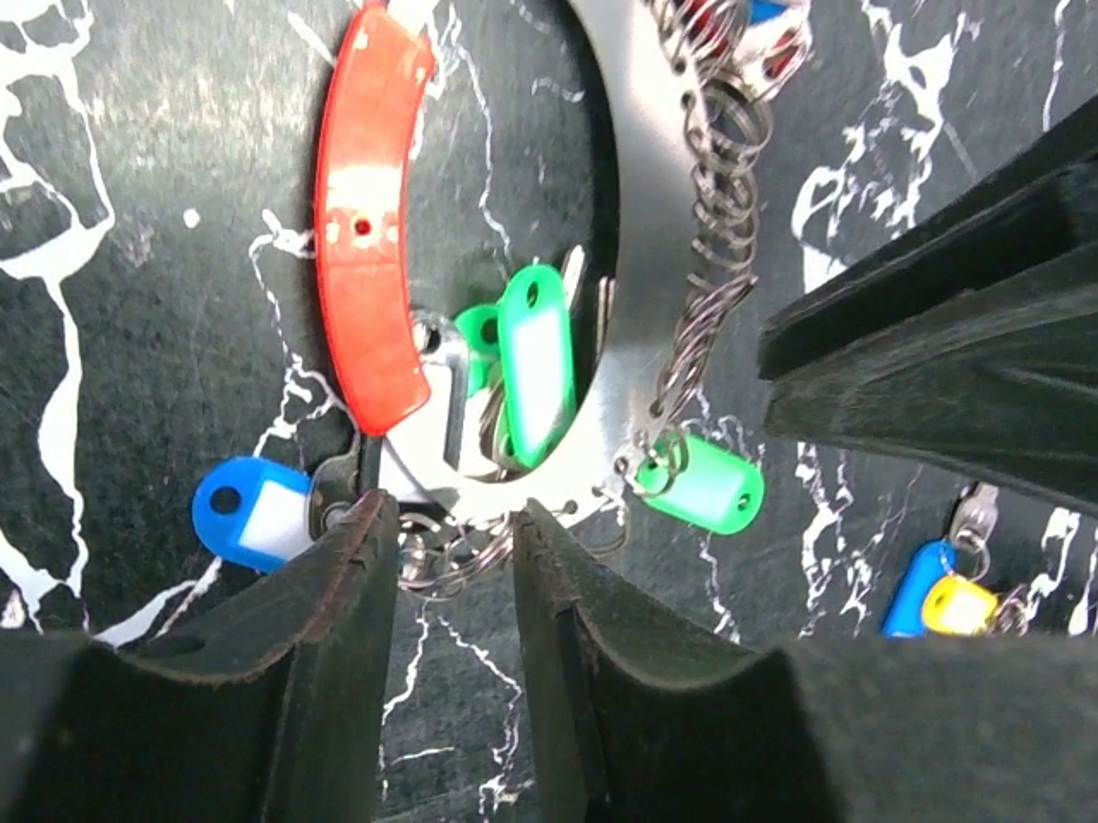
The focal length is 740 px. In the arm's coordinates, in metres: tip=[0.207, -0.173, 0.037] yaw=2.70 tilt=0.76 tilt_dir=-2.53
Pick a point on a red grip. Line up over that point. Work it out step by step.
Red grip: pixel (388, 64)
Spot straight below the gripper: (426, 487)
Offset right in the image ~ -0.006 m
Offset up in the image ~ 0.085 m
Image right, in the arm's axes = (cos(yaw), sin(yaw)) = (cos(2.70), sin(2.70)) = (-0.904, 0.427)
Image up, in the arm's axes = (-sin(yaw), cos(yaw)) = (-0.427, -0.904)
Move = offset right * image right + offset up * image up = -0.006 * (-0.904, 0.427) + 0.085 * (-0.427, -0.904) = (-0.031, -0.079) m
Target = tip + move = (0.207, -0.173) + (-0.031, -0.079) = (0.176, -0.252) m
Length of the move = sqrt((-0.031)**2 + (-0.079)**2) = 0.085 m
Lined up before the move (within 0.02 m)? 0.085 >= 0.02, so no
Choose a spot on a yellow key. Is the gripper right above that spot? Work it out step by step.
Yellow key: pixel (959, 604)
Spot straight below the gripper: (426, 487)
Offset right in the image ~ 0.212 m
Offset up in the image ~ -0.077 m
Image right, in the arm's axes = (cos(yaw), sin(yaw)) = (cos(2.70), sin(2.70)) = (-0.904, 0.427)
Image up, in the arm's axes = (-sin(yaw), cos(yaw)) = (-0.427, -0.904)
Move = offset right * image right + offset up * image up = 0.212 * (-0.904, 0.427) + (-0.077) * (-0.427, -0.904) = (-0.159, 0.160) m
Target = tip + move = (0.207, -0.173) + (-0.159, 0.160) = (0.048, -0.013) m
Length of the move = sqrt((-0.159)**2 + 0.160**2) = 0.226 m
Lined up (within 0.02 m)? 0.226 >= 0.02, so no
